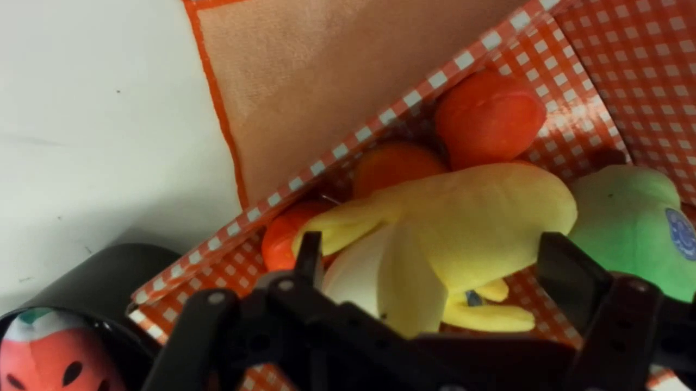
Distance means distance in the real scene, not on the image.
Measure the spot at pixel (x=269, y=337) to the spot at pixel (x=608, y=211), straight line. 16.1 cm
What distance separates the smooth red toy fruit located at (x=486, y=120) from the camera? 18.7 cm
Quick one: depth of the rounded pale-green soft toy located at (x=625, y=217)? 17.6 cm
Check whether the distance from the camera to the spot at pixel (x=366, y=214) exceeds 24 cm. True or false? False
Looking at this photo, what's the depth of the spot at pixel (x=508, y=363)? 8.8 cm
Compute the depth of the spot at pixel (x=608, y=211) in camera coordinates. 18.4 cm
